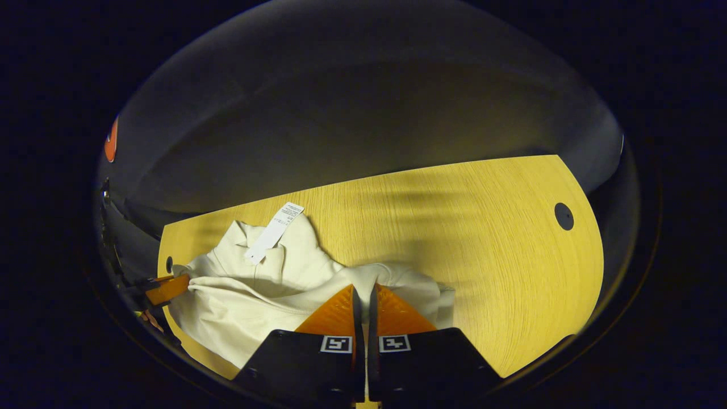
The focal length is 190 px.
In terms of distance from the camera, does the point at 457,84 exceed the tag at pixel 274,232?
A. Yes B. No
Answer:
B.
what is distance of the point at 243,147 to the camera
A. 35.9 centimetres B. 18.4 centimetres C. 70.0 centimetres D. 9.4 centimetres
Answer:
B.
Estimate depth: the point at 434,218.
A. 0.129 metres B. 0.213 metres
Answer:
B.
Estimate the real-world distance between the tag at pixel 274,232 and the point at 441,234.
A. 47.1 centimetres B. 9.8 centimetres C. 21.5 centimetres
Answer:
C.
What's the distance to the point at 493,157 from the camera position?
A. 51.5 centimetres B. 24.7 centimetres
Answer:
B.
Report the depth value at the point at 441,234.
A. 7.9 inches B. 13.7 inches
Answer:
A.
